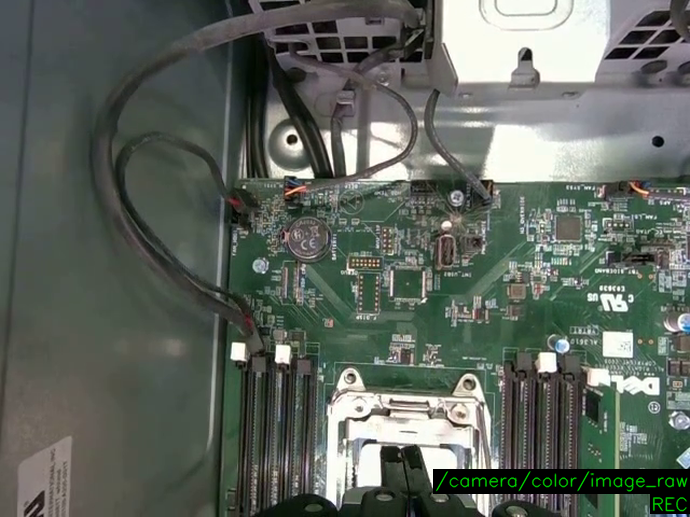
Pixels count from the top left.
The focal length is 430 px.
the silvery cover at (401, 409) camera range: 19.8 centimetres.
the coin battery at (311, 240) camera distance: 20.5 centimetres.
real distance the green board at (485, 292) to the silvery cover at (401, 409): 6.7 centimetres.
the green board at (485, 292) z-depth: 20.1 centimetres.
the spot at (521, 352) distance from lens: 18.1 centimetres.
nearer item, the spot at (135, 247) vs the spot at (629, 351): The spot at (135, 247).
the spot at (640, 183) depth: 19.3 centimetres.
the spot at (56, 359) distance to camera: 10.7 centimetres.
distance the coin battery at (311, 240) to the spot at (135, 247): 9.4 centimetres.
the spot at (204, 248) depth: 19.2 centimetres.
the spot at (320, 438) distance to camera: 20.3 centimetres.
